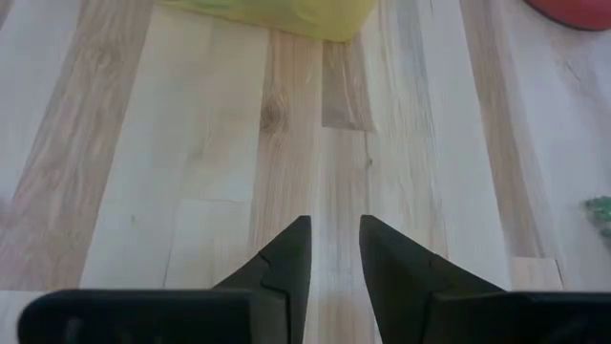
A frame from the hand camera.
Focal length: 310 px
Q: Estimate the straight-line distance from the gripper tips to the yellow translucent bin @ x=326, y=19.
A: Roughly 19.0cm.
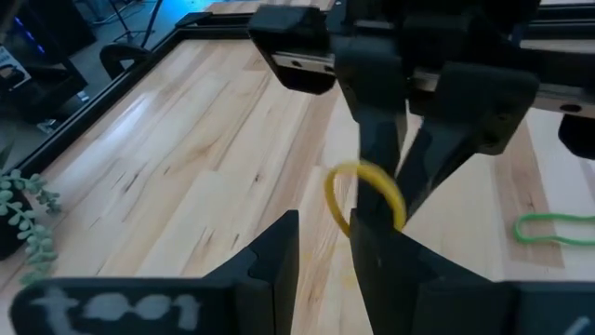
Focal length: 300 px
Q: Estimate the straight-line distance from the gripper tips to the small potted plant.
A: Roughly 35.1cm.
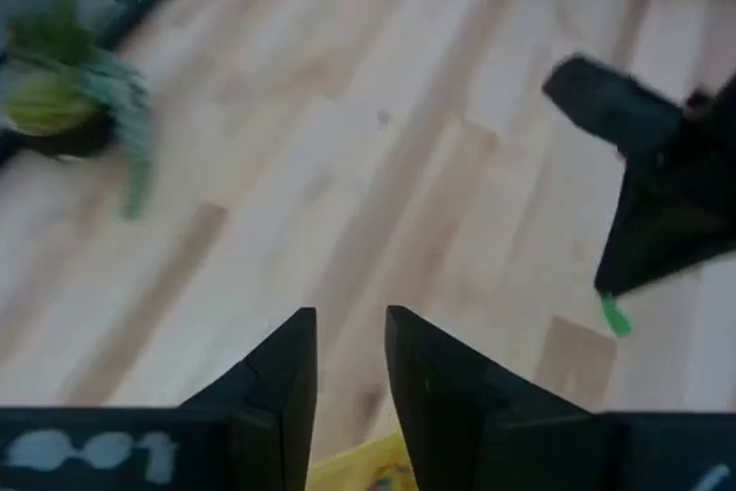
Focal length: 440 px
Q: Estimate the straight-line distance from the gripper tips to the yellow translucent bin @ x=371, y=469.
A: Roughly 22.2cm.
